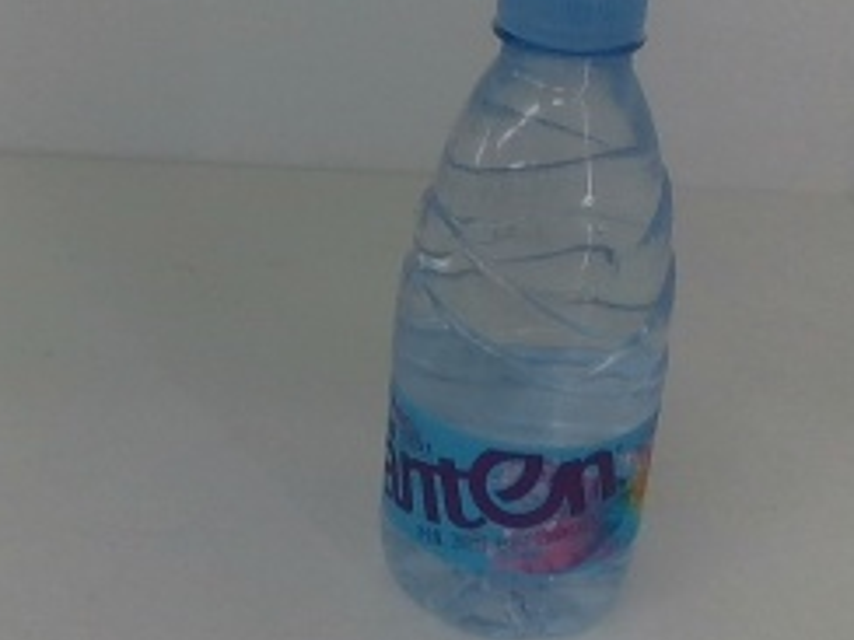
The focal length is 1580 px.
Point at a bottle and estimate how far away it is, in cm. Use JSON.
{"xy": [537, 271], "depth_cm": 35.2}
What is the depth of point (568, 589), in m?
0.388
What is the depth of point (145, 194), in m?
0.629
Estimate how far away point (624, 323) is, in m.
0.359
